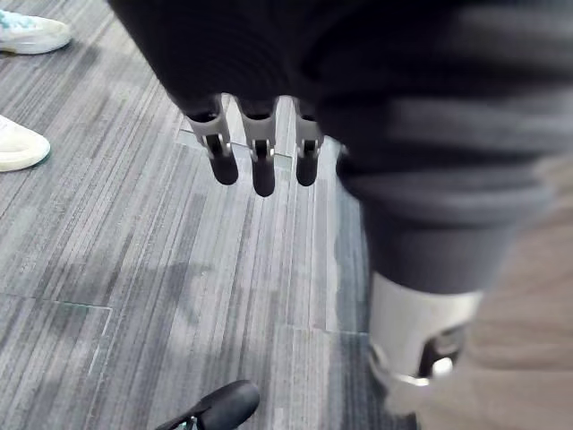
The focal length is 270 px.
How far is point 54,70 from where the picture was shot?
63.5 centimetres

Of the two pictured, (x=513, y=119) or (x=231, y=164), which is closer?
(x=513, y=119)

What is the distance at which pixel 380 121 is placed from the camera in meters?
0.051

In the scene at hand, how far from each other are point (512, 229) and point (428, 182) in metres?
0.023

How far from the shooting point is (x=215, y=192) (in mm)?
623

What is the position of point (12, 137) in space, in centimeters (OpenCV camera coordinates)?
(-55.0, -16.7, 52.0)

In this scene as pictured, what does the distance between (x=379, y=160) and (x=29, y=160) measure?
709mm

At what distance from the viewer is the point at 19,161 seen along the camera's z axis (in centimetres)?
50.9

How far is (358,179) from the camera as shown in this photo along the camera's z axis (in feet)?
0.192

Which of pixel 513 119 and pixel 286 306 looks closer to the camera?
pixel 513 119

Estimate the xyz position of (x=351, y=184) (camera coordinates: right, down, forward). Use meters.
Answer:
(0.013, -0.009, 0.061)

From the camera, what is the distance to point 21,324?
427 millimetres

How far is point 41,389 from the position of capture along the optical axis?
40.5 cm

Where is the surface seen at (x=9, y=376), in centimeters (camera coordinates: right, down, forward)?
(-43.0, 23.1, 39.7)

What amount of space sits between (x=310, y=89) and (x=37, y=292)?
600mm

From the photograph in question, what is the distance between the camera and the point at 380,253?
64mm

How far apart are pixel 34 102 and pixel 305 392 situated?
838 mm

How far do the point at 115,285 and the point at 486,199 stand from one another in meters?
0.576

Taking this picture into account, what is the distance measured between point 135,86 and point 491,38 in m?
0.836

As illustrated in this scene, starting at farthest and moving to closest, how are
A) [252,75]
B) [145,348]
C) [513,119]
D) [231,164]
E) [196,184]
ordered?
[196,184] > [145,348] > [231,164] > [252,75] > [513,119]

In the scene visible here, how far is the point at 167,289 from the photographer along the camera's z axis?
1.681ft

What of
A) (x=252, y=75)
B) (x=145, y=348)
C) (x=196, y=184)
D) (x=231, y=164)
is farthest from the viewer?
(x=196, y=184)
